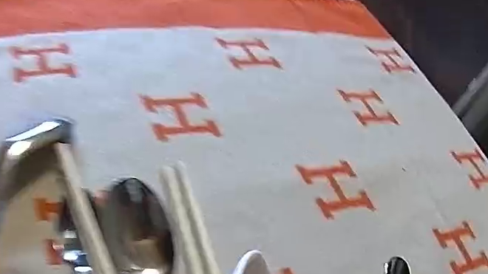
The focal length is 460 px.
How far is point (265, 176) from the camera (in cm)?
30.7
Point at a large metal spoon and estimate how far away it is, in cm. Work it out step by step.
Pixel: (137, 224)
Endpoints: (118, 271), (174, 254)
Apparent size = √((174 − 118)² + (271 − 254)²) = 59 px
True size ≈ 3.1 cm
Depth = focal length × true size / apparent size = 460 × 3.1 / 59 = 24.2 cm
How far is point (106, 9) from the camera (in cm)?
38.1
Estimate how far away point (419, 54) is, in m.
0.775
